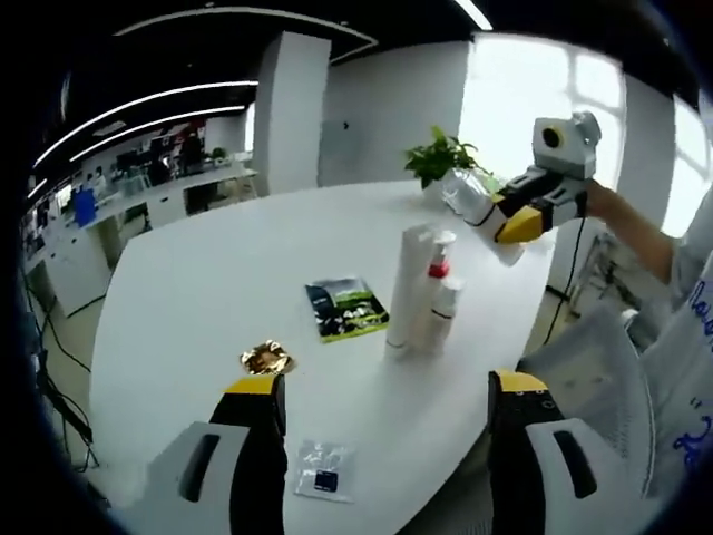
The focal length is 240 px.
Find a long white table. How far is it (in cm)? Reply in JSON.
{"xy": [201, 302], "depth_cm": 35.1}
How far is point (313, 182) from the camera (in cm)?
292.0
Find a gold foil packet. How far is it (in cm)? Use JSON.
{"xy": [266, 358], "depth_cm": 28.3}
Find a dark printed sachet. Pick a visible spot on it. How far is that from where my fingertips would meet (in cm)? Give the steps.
Where the fingertips would meet: at (375, 365), depth ≈ 12.4 cm
Dark printed sachet: at (347, 308), depth ≈ 39.0 cm
Forward = object depth − fingertip depth = 39.0 − 12.4 = 26.6 cm
Right of the fingertips ≈ -5.2 cm
Down from the fingertips ≈ 0.5 cm
Total distance = √(forward² + right² + down²) = √(26.6² + (-5.2)² + 0.5²) = 27.1 cm
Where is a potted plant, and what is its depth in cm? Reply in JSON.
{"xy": [436, 158], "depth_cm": 97.8}
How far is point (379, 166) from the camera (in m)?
2.85
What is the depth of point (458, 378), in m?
0.29
